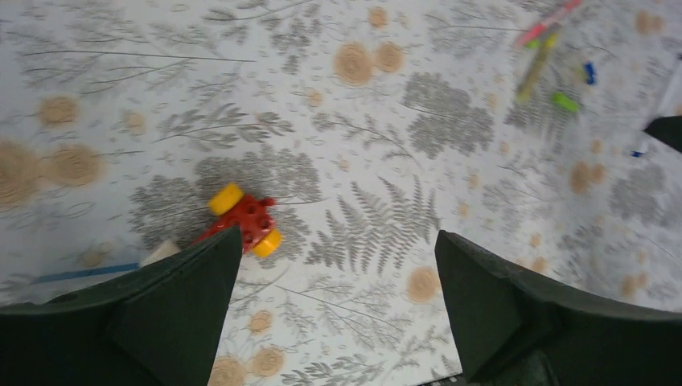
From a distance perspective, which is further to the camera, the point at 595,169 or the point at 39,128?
the point at 595,169

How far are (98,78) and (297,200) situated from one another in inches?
6.86

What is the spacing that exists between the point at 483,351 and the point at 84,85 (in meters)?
0.292

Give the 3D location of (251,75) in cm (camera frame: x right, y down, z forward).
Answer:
(-7.6, -10.1, 28.7)

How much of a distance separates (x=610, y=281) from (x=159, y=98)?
0.640m

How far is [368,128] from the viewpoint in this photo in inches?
13.22

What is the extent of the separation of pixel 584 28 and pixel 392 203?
0.375 m

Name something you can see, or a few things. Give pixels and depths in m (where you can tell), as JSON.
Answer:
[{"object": "pens", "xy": [537, 65], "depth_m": 0.421}, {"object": "toy bricks", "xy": [246, 221]}]

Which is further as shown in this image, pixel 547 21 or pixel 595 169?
pixel 595 169

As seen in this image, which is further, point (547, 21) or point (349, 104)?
point (547, 21)

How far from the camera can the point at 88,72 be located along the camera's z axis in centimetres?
24.2

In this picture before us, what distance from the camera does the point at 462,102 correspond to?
0.381 metres

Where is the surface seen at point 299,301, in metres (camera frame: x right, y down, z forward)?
(-0.040, 0.096, 0.319)

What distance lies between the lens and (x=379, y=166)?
0.343 metres

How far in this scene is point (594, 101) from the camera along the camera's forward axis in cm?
47.8

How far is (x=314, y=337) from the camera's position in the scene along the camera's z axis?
0.327 m

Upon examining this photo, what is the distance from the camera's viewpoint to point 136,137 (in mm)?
257

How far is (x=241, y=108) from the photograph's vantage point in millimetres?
286
